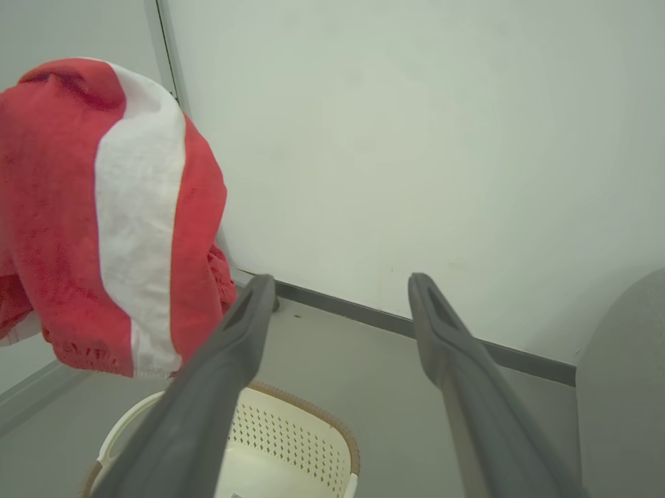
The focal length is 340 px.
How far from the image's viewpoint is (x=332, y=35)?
57.1cm

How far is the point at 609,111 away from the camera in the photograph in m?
0.419

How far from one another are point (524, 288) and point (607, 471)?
32.2cm

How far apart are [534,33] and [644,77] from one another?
146 mm

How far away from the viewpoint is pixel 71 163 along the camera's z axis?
166 mm

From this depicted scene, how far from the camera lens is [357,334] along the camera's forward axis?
77.9cm

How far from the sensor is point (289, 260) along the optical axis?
85.4cm

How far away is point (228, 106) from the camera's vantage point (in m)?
0.745

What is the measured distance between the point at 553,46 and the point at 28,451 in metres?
1.034

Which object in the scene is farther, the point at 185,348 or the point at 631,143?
the point at 631,143

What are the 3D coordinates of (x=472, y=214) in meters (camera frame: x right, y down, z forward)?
(0.242, -0.060, 0.572)

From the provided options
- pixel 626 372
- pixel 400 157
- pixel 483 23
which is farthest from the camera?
pixel 400 157

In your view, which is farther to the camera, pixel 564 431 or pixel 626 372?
pixel 564 431

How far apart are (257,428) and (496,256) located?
0.490 meters

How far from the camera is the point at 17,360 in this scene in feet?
2.049

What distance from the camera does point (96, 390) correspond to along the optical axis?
679 mm

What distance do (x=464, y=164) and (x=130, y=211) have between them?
0.504m

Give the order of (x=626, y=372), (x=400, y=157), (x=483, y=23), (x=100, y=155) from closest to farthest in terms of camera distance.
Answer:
1. (x=100, y=155)
2. (x=626, y=372)
3. (x=483, y=23)
4. (x=400, y=157)

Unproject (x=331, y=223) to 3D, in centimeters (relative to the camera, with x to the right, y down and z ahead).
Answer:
(-0.1, -5.5, 73.7)

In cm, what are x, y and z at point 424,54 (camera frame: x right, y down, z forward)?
(13.9, -29.0, 51.0)

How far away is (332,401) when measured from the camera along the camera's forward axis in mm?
623

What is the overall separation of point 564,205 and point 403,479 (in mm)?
491
